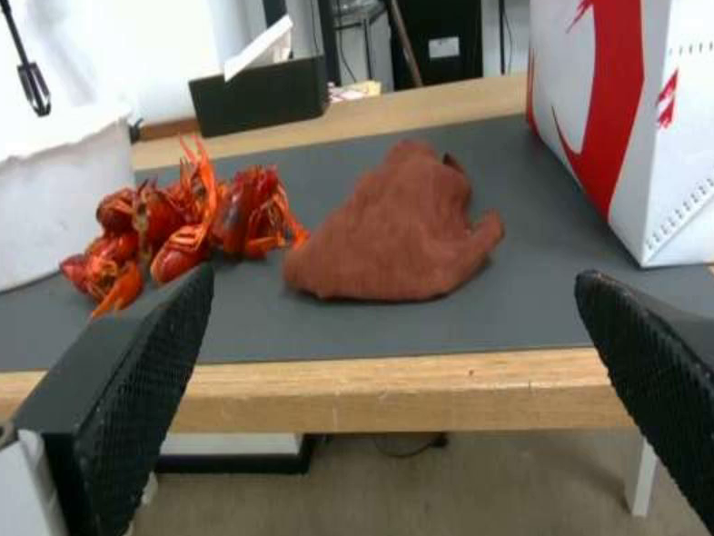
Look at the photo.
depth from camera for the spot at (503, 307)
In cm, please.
27.1 centimeters

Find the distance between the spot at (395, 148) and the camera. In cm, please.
43.5 centimeters

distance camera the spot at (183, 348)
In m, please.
0.105 meters

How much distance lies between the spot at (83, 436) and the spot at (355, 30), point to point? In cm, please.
195.6 centimeters

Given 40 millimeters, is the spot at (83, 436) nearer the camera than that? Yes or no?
no

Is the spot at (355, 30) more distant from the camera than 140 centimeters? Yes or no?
yes

